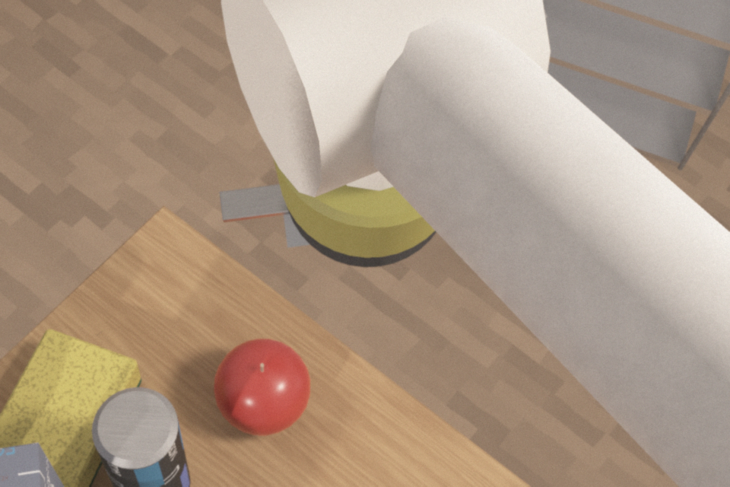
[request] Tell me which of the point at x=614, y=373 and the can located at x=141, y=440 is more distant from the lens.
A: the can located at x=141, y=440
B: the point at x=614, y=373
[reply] A
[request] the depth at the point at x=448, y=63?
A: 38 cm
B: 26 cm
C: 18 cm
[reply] B
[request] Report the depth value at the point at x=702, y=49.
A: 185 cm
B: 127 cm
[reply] A
